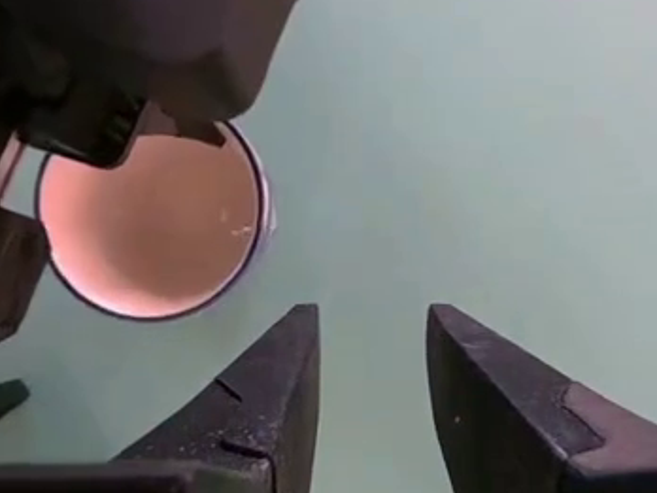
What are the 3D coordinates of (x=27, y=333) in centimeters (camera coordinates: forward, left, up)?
(33.0, 16.2, -4.7)

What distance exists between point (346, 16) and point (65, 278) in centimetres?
22.5

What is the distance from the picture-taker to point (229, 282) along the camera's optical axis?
23.7cm

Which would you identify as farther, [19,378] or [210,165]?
[19,378]

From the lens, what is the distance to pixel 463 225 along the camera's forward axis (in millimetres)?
358

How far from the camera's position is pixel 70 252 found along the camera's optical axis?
23.3 cm

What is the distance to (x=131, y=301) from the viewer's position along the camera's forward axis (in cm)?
23.5

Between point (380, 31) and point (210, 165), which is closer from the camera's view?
point (210, 165)

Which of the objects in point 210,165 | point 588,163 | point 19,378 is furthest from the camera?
point 588,163

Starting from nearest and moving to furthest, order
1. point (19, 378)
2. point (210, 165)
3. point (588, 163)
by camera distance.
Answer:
point (210, 165) → point (19, 378) → point (588, 163)

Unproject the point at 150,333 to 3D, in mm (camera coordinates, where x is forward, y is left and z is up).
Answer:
(336, 97, -47)

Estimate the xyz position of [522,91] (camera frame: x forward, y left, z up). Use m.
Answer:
(0.367, -0.116, 0.093)

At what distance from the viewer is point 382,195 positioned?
354 millimetres

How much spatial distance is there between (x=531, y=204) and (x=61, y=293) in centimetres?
27.1

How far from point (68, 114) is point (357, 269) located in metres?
0.21

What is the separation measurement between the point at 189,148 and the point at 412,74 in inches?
6.64

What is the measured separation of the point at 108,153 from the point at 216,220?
7.3 cm

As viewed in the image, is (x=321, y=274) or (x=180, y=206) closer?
(x=180, y=206)

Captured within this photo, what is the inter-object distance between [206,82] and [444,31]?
272 mm

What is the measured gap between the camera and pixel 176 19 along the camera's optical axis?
4.78 inches

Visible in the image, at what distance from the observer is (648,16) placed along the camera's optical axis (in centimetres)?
38.0

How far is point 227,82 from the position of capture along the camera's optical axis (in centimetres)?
13.0

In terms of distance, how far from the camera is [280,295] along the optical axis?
1.129 feet
